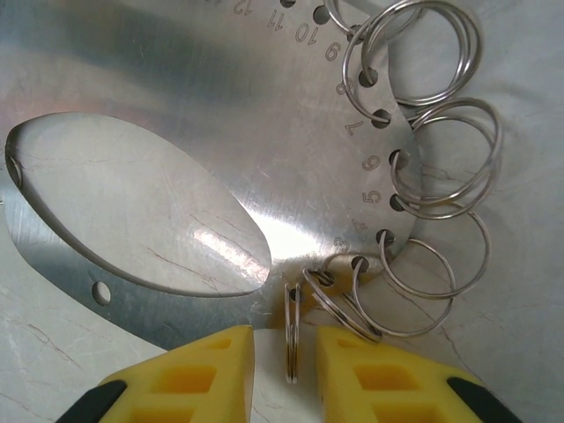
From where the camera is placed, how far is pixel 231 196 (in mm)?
99

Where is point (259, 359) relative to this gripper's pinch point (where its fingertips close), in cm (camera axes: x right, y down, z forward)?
(-0.7, 0.8, 0.8)

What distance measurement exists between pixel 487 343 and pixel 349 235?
1.53 inches

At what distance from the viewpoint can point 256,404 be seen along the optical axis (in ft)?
0.339

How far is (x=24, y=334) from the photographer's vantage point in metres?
0.145

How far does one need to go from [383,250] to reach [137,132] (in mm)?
83

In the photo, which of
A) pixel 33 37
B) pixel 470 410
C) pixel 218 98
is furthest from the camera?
pixel 33 37

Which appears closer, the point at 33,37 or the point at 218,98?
the point at 218,98

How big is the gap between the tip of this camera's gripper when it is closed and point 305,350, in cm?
0.7

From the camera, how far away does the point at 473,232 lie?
7.6 cm

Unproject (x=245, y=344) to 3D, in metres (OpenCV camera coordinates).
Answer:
(-0.008, 0.030, 0.080)

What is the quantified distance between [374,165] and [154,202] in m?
0.069

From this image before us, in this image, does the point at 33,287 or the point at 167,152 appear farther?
the point at 33,287

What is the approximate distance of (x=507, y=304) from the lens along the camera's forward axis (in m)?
0.075

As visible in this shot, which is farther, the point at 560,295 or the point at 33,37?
the point at 33,37

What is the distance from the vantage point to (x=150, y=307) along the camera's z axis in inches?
4.55

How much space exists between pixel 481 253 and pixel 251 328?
57mm

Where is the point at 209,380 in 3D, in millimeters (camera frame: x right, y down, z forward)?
(-14, 35, 71)

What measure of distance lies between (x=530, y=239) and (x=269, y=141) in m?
0.064

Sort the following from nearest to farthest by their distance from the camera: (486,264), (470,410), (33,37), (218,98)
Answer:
(470,410), (486,264), (218,98), (33,37)

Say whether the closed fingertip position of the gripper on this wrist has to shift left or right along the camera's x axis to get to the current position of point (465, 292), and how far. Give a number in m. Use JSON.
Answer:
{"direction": "right", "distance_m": 0.041}

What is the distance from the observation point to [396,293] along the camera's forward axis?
8.4 centimetres

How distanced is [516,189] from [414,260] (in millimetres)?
26

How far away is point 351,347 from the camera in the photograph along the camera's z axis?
0.250 ft

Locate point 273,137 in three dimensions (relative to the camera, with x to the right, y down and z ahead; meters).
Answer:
(-0.001, -0.020, 0.092)

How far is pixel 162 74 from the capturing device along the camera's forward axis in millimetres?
104

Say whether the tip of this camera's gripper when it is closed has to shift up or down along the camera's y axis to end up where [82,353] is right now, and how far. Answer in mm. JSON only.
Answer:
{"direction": "down", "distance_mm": 19}
